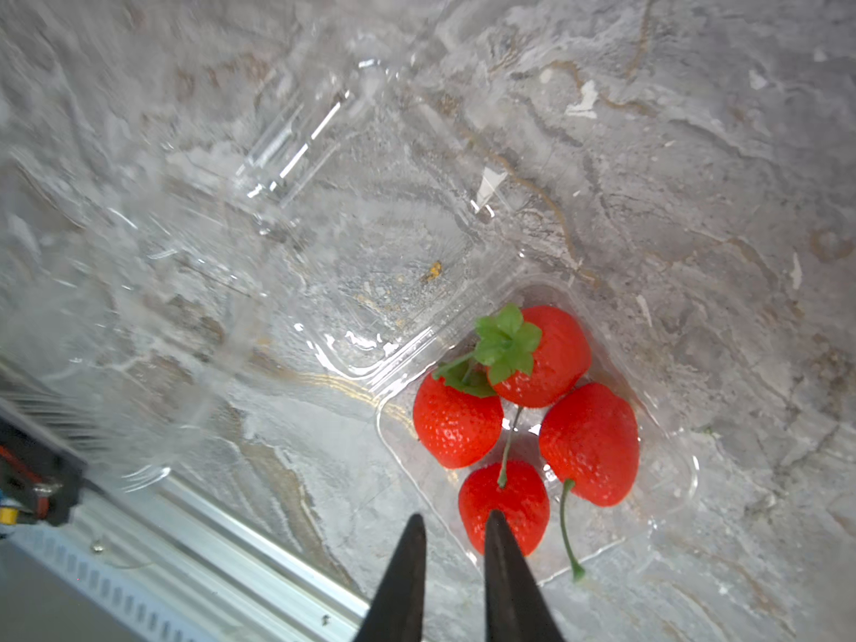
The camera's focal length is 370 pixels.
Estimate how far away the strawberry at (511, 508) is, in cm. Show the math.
True size ≈ 3.8 cm
Opposite edges: (459, 508), (549, 508)
Size in the image = 549 − 459 = 90 px
Depth = focal length × true size / size in the image = 370 × 3.8 / 90 = 15.6 cm
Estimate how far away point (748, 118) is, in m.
0.141
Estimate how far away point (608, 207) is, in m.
0.156
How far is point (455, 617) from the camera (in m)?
0.203
